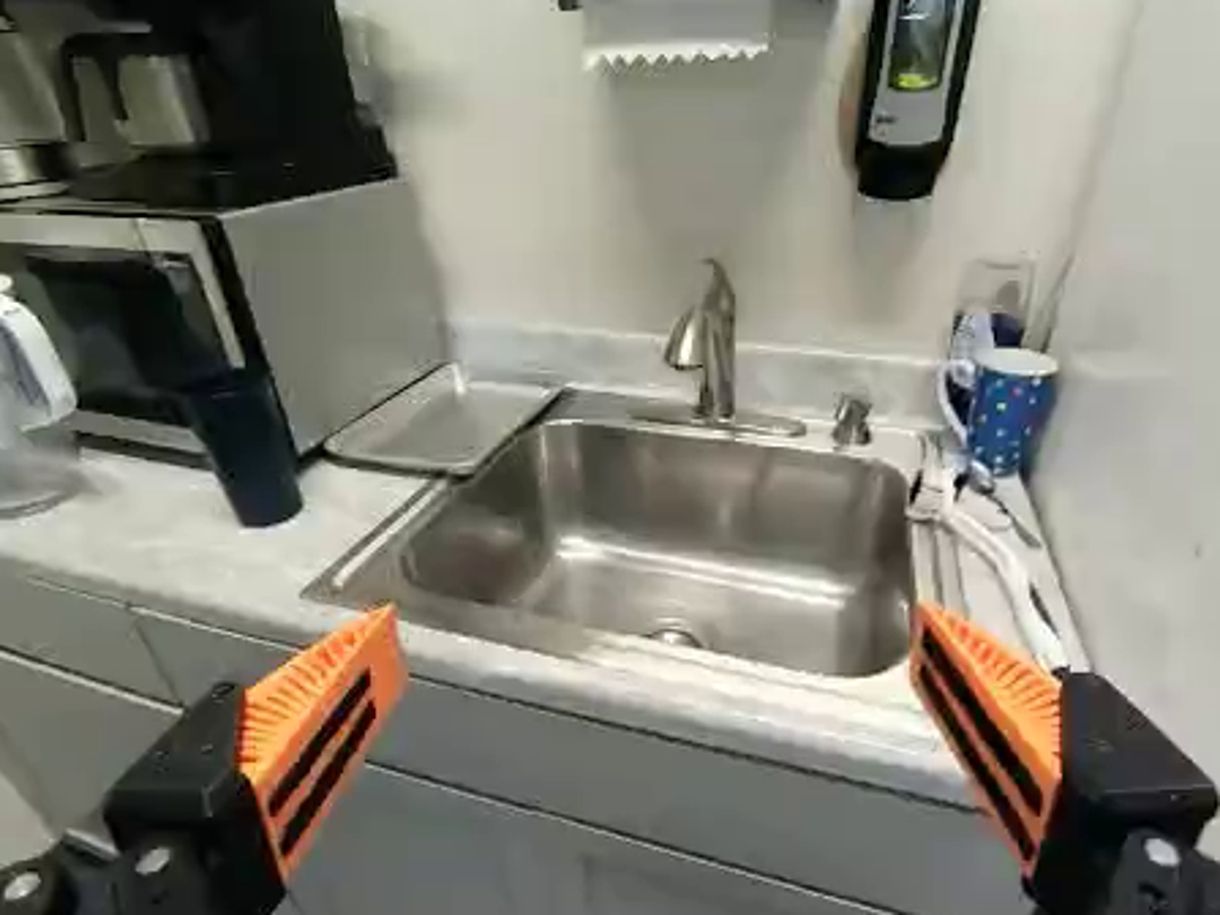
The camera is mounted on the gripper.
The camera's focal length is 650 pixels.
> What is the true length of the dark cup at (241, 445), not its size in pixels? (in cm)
17.3 cm.
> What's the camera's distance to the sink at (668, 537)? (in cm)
95.8 cm.
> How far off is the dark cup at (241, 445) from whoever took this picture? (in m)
0.708 m.
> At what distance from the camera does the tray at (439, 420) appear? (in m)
0.938 m.
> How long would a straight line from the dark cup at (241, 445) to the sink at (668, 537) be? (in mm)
549 mm.
